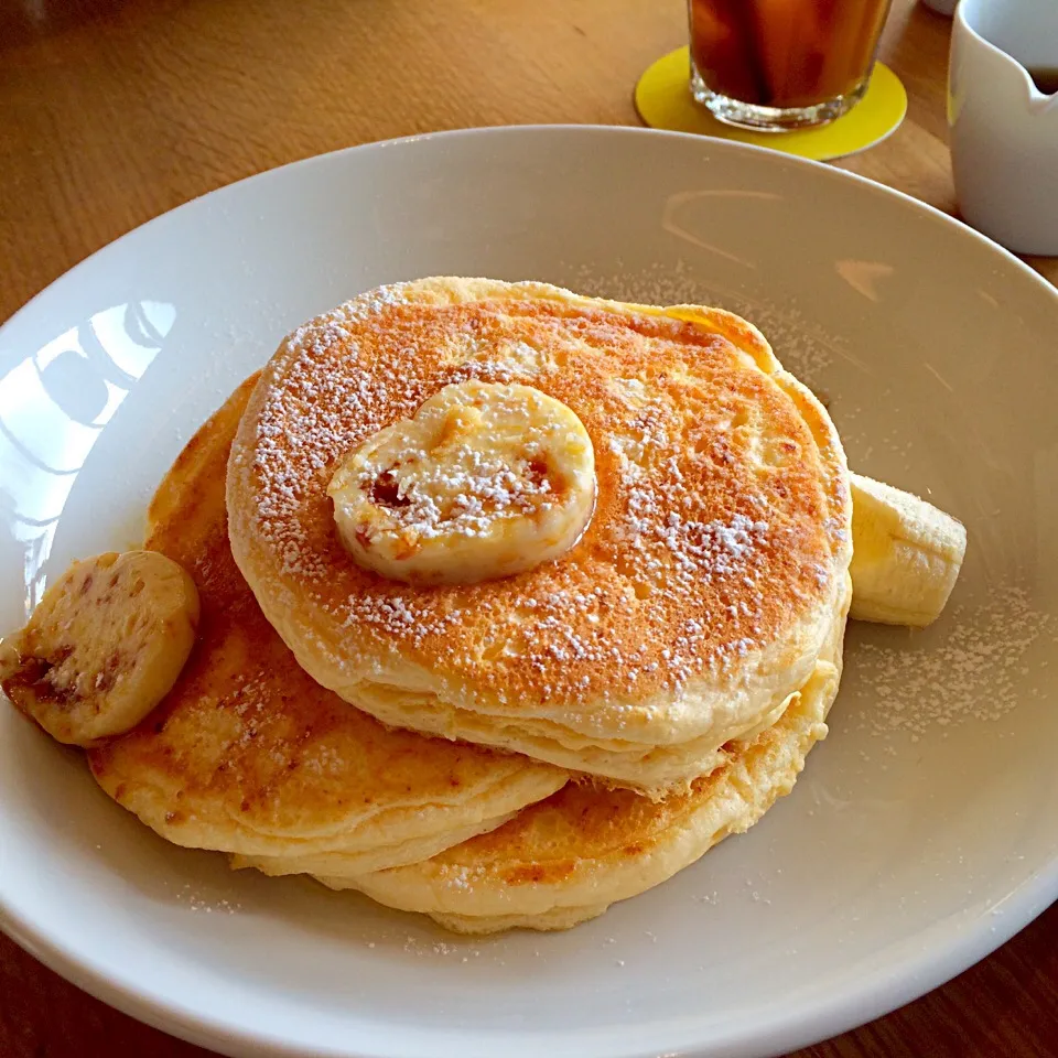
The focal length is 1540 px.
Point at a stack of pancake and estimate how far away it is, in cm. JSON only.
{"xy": [518, 665], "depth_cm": 28.7}
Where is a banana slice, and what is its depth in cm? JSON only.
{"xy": [468, 486], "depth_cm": 30.2}
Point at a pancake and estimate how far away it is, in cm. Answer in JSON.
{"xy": [641, 565], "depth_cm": 30.2}
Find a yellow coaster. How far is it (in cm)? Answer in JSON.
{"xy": [806, 142], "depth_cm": 49.0}
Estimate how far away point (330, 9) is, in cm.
57.6
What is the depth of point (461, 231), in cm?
42.8
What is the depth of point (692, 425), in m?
0.33
